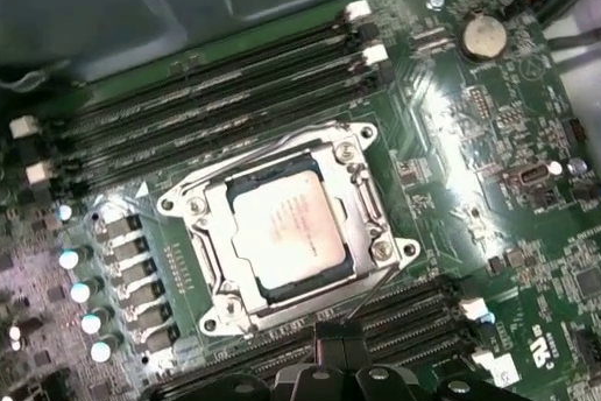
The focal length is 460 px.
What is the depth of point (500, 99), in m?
0.215
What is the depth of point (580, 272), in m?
0.212
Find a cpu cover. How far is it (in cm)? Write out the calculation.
Pixel: (213, 246)
Opposite edges: (200, 261), (378, 195)
Apparent span = sqrt((378 - 200)^2 + (261 - 195)^2) = 190 px
True span: about 8.3 cm
Distance = focal length * true span / apparent span = 460 * 8.3 / 190 = 20.1 cm
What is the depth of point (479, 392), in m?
0.105
